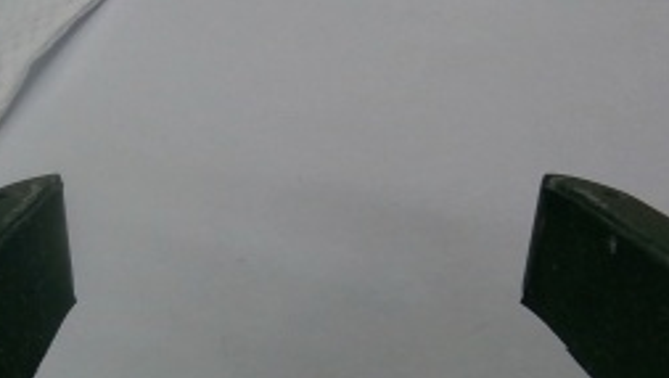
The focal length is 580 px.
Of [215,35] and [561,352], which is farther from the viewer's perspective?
[215,35]

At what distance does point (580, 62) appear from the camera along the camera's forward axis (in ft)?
0.707

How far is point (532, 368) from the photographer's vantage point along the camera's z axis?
138mm

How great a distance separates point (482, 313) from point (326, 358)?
0.133 feet

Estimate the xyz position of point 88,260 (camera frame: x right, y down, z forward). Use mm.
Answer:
(-71, 21, 158)

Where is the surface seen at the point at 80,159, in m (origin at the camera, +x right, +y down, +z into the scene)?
(-0.085, -0.010, 0.184)

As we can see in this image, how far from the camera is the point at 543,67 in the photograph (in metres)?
0.213

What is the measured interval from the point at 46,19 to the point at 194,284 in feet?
0.525

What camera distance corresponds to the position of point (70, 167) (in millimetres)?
182

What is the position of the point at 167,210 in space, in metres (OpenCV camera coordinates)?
(-0.051, 0.006, 0.170)

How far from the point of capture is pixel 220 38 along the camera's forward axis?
229mm

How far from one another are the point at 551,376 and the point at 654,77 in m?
0.124

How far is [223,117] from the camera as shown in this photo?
0.197 m

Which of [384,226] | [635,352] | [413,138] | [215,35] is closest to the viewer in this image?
[635,352]

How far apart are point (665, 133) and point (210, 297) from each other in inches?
5.87

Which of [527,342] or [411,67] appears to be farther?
[411,67]

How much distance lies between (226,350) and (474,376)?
0.059 meters

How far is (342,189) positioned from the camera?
0.576 feet

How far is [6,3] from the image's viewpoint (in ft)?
0.821

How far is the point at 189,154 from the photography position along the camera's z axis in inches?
7.32

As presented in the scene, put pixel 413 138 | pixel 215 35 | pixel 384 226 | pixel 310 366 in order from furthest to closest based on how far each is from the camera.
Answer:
pixel 215 35 → pixel 413 138 → pixel 384 226 → pixel 310 366

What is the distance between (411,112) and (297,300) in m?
0.081

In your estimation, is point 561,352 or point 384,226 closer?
point 561,352
